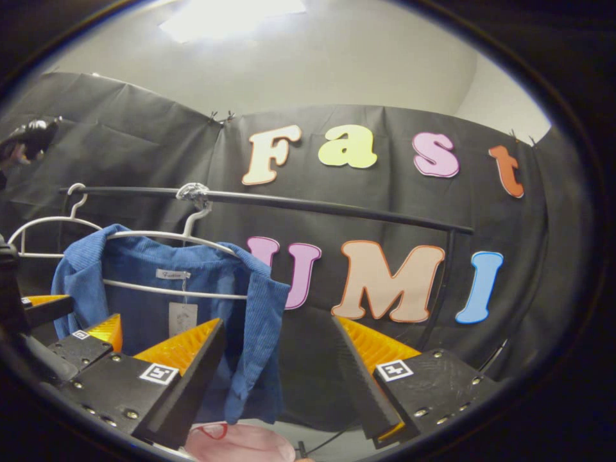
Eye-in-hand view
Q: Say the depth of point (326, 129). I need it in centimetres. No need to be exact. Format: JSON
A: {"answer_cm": 82}
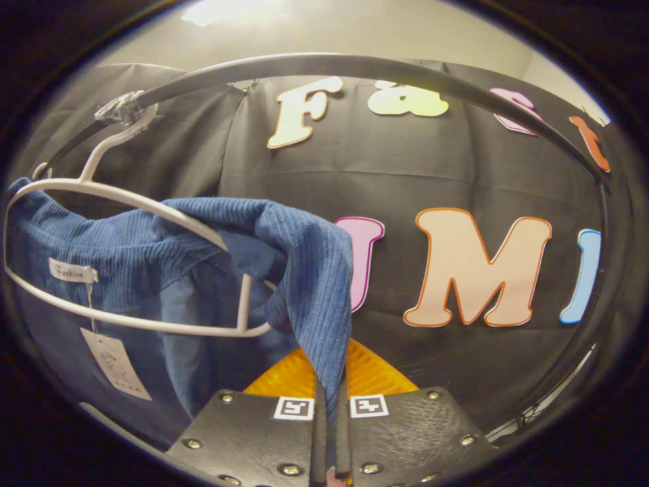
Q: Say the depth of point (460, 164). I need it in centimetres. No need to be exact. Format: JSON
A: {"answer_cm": 41}
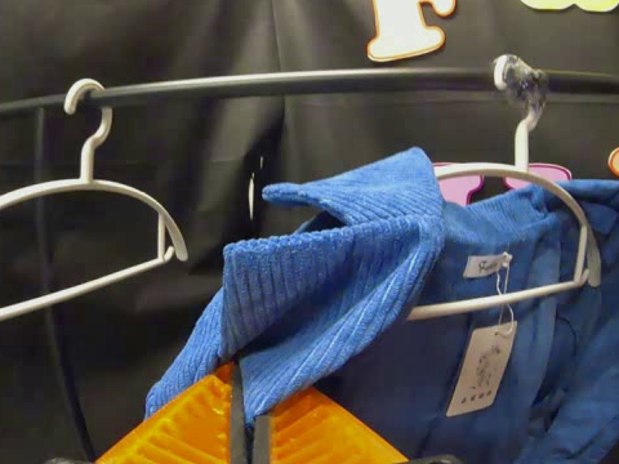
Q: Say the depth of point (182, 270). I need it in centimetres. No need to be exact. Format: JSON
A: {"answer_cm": 74}
